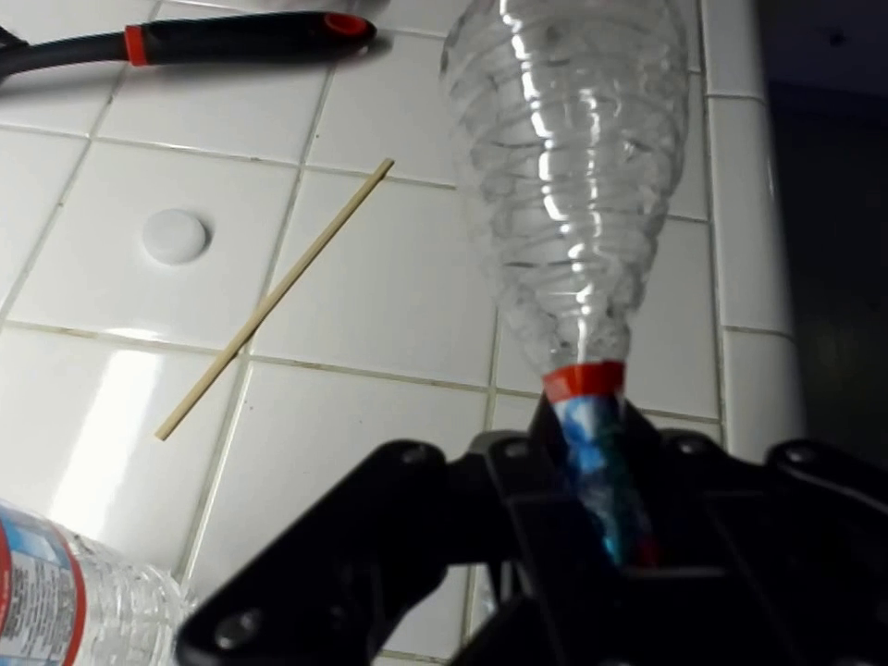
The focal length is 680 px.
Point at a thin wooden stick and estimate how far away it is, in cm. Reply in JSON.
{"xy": [275, 298], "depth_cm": 32.9}
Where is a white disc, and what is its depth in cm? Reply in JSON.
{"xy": [175, 239], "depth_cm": 34.3}
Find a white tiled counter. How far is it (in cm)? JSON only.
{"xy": [368, 304], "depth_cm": 33.0}
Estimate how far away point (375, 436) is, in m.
0.299
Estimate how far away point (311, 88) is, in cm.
39.7
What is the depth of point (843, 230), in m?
1.477
